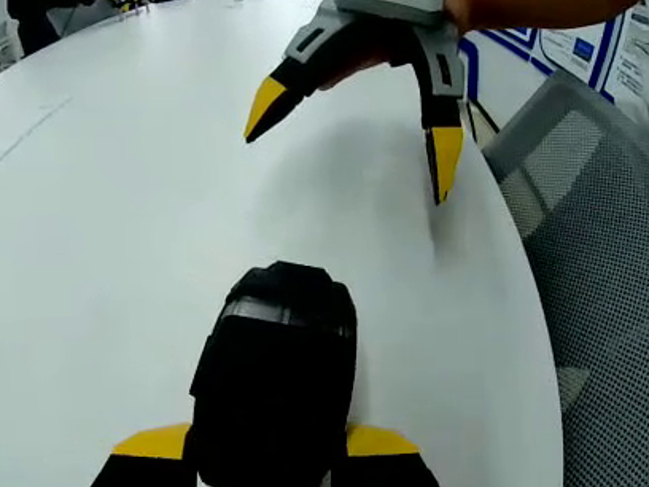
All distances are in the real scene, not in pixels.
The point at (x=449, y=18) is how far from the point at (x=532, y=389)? Around 26.8 cm
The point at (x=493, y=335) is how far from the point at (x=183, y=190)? Around 25.7 cm
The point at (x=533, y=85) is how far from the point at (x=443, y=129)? Around 235.9 cm
